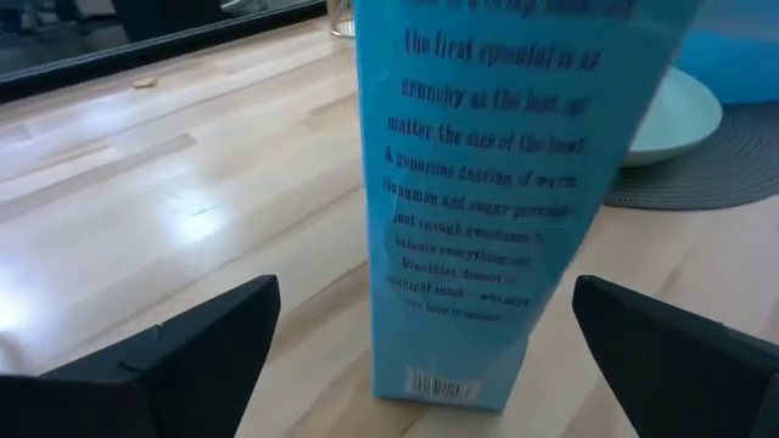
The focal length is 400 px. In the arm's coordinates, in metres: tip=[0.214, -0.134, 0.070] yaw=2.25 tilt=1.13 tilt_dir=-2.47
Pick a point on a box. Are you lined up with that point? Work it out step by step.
Box: pixel (488, 208)
Spot straight below the gripper: (429, 291)
Error right in the image ≈ 0.011 m
Error up in the image ≈ 0.000 m
Image right, in the arm's axes = (cos(yaw), sin(yaw)) = (cos(2.25), sin(2.25)) = (-0.628, 0.778)
Image up, in the arm's axes = (-sin(yaw), cos(yaw)) = (-0.778, -0.628)
Move = error right * image right + error up * image up = 0.011 * (-0.628, 0.778) + 0.000 * (-0.778, -0.628) = (-0.007, 0.009) m
New position = tip + move = (0.214, -0.134) + (-0.007, 0.009) = (0.207, -0.125) m
Distance to move = sqrt((-0.007)^2 + 0.009^2) = 0.011 m
Lined up (within 0.02 m)? 0.011 < 0.02, so yes
